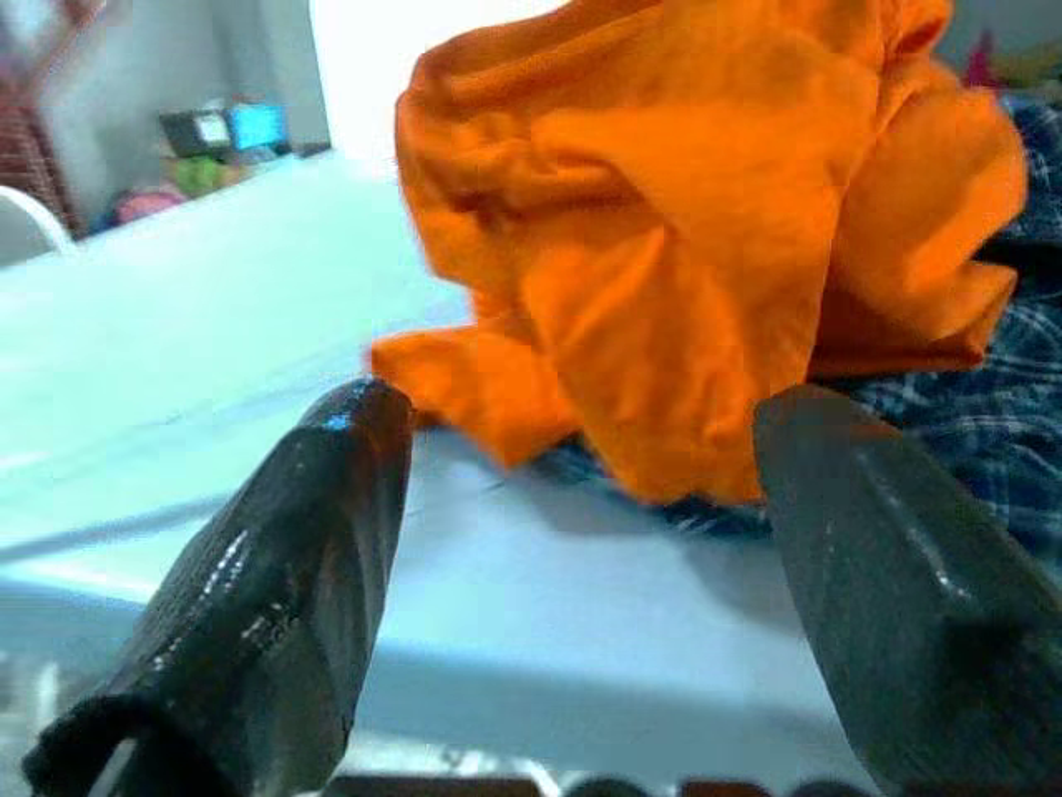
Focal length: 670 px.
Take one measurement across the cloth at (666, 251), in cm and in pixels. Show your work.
True size: about 13.9 cm
Opposite edges: (427, 251), (974, 251)
Apparent size = 974 - 427 = 547 px
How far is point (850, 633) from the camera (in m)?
0.071
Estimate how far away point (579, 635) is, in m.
0.157
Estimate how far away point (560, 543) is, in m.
0.182
